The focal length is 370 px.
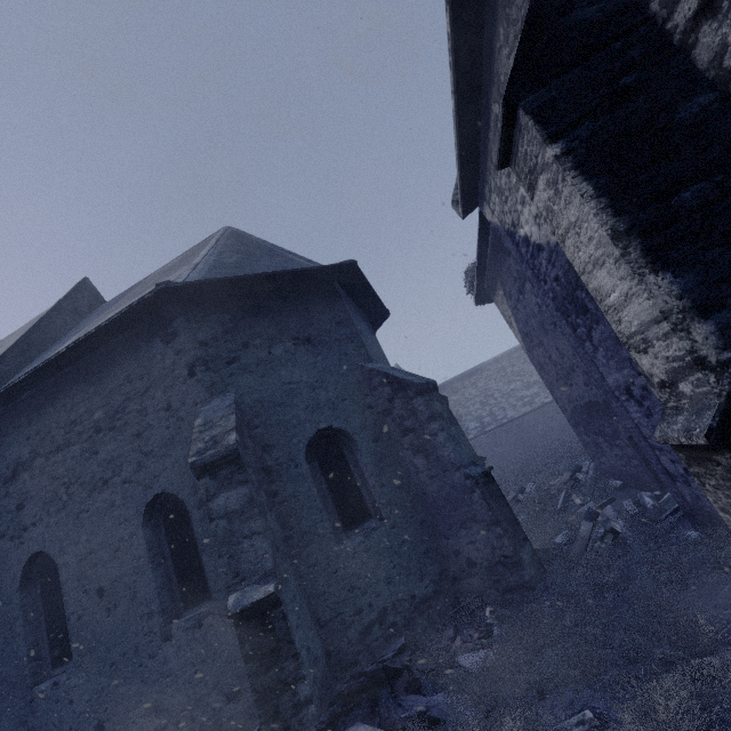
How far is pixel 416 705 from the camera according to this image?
3996 millimetres

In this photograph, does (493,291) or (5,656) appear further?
(493,291)

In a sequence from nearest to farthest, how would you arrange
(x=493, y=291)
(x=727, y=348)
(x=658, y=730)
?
(x=727, y=348), (x=658, y=730), (x=493, y=291)

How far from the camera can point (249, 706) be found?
519 cm

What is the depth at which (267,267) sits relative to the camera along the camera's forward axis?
27.6 feet

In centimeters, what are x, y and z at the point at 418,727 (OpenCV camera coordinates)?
(54, 371, 375)

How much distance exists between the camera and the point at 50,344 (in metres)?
10.9

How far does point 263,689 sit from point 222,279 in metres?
6.01

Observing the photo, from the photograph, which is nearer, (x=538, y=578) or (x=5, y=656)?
(x=538, y=578)

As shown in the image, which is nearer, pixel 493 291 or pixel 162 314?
pixel 162 314

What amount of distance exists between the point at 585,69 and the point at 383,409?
18.6 feet

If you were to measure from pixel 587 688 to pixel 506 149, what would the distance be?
5224 millimetres

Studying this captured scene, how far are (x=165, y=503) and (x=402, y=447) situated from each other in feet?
14.4

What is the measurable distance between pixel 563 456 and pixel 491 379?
60.7 ft

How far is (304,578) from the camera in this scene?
5.66 m

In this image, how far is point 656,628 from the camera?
362 cm

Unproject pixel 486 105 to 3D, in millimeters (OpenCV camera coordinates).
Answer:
(1697, -3660, 5148)

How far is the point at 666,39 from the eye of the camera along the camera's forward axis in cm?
241

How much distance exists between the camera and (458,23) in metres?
4.07

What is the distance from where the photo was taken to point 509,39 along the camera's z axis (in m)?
3.94

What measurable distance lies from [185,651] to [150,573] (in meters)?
1.31

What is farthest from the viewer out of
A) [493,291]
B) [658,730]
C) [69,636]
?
[493,291]

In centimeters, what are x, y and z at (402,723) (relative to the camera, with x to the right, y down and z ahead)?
(39, 377, 385)
